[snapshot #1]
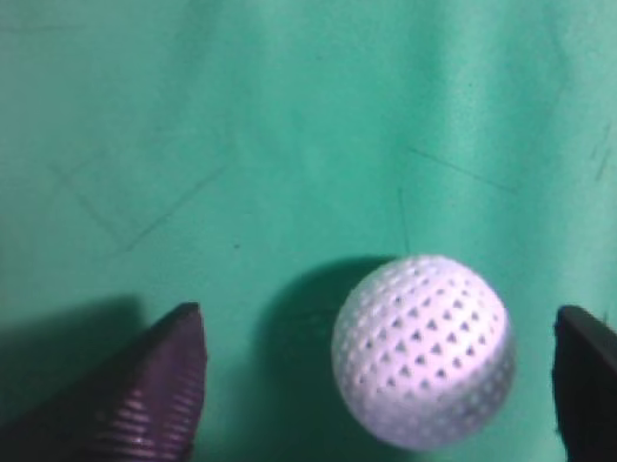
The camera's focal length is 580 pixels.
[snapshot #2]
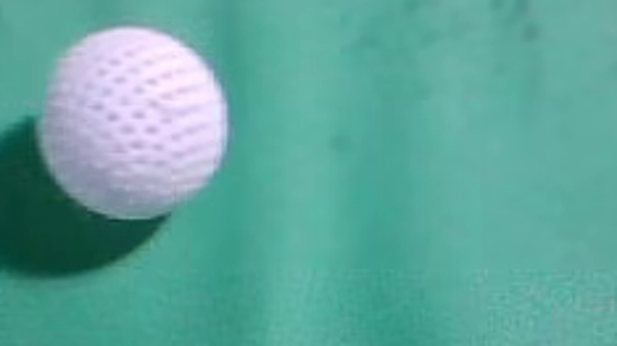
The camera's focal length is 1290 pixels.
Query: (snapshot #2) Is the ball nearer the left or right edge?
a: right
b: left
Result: b: left
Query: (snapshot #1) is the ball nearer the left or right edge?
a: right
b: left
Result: a: right
